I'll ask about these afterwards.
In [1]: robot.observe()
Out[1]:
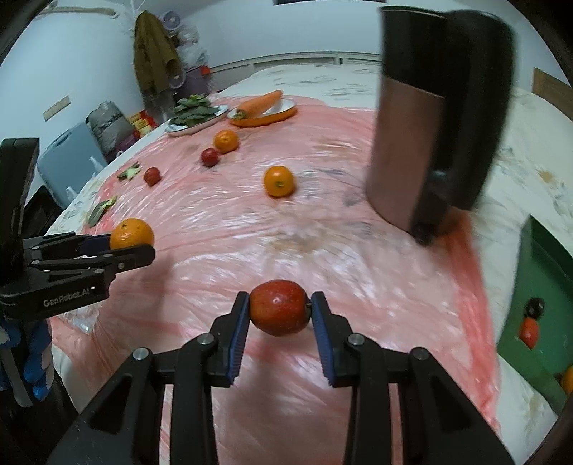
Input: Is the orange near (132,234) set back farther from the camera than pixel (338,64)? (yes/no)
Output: no
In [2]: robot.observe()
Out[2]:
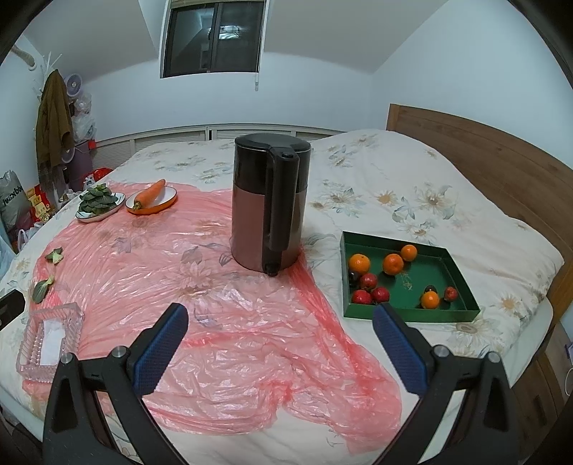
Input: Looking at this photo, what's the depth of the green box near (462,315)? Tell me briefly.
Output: Roughly 294 mm.
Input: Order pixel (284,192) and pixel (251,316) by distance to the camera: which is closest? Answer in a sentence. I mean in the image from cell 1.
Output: Pixel (251,316) is nearer.
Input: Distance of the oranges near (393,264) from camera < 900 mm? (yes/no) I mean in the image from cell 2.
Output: yes
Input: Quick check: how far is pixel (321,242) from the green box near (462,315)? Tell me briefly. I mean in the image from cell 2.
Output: ~352 mm
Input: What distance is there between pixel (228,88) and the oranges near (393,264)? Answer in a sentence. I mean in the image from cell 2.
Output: They're about 1975 mm apart.
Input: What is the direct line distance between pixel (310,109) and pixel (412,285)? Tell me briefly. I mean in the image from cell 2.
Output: Roughly 1946 mm.
